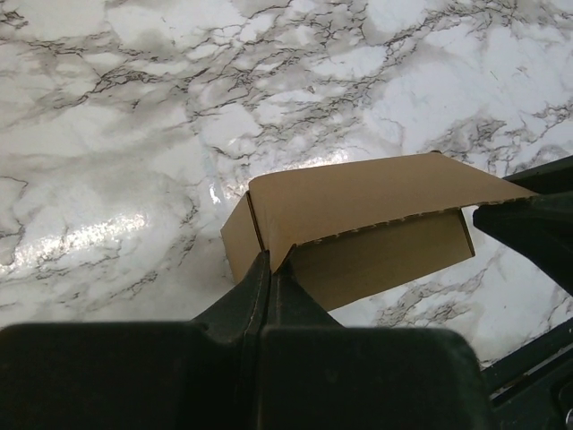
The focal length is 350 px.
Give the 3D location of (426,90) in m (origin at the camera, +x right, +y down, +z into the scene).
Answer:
(0.126, -0.117, 0.318)

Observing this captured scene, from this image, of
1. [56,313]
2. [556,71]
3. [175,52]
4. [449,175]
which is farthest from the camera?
[556,71]

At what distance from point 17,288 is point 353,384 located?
24.6 centimetres

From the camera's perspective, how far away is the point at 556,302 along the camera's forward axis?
0.34 meters

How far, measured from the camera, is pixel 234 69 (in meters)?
0.26

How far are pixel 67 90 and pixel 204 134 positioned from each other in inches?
3.56

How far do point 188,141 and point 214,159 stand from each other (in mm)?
21

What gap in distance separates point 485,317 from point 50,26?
40.7 centimetres

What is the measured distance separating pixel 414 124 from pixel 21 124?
295 millimetres

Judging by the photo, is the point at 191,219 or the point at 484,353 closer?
the point at 191,219

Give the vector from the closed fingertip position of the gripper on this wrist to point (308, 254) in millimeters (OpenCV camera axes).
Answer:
(15, -2, 13)

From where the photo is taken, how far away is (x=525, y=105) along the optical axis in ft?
1.17

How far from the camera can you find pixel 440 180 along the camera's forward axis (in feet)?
0.52

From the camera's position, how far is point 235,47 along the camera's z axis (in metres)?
0.27

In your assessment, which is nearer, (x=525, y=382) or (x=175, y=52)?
(x=175, y=52)

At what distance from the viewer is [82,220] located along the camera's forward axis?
0.22 meters

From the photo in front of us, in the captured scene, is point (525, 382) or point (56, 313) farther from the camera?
point (525, 382)

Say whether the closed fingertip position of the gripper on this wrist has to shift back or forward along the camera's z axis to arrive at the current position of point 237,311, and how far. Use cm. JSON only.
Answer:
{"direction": "back", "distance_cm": 6.2}

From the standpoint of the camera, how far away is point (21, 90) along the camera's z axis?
0.22 m

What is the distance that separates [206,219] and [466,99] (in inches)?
10.56

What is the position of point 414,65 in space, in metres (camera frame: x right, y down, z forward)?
(0.115, -0.139, 0.317)

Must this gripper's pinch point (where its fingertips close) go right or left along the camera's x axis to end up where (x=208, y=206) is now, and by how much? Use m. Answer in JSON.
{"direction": "left", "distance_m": 0.051}

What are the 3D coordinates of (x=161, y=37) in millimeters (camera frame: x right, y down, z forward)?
(-91, -130, 248)

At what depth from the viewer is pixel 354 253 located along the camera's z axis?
0.559 ft

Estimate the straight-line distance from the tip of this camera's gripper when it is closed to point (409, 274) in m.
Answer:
0.08

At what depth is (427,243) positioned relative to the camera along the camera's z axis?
181mm

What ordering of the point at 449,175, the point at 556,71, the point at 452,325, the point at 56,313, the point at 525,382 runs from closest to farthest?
1. the point at 449,175
2. the point at 56,313
3. the point at 452,325
4. the point at 525,382
5. the point at 556,71
